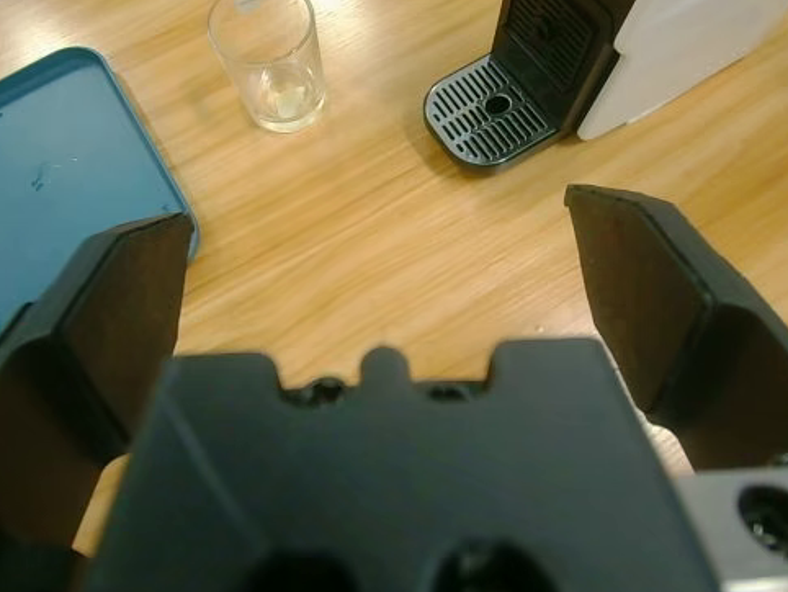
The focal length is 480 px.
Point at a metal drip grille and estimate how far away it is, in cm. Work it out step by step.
Position in the image: (483, 115)
Opposite edges: (444, 143), (521, 90)
Apparent size = sqrt((521 - 444)**2 + (143 - 90)**2) = 93 px
Actual size ~ 7.2 cm
Distance = focal length * actual size / apparent size = 480 * 7.2 / 93 = 37.2 cm
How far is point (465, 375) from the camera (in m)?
0.318
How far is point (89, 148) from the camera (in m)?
0.389
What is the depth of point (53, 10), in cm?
44.1
